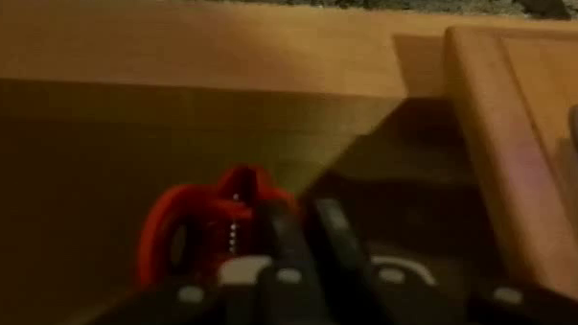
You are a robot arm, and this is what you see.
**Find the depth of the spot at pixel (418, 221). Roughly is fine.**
10 inches, roughly.

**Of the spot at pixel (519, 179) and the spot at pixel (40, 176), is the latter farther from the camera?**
Yes

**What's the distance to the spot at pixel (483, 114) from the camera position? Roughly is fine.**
The camera is 8 inches from the spot at pixel (483, 114).

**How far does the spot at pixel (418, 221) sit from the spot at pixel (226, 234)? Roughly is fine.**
Straight line: 4 inches.

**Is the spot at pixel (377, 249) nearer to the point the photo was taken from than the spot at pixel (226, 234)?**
No

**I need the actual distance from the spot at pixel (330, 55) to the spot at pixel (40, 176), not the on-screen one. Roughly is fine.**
Looks like 4 inches.

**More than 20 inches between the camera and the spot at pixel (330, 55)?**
No

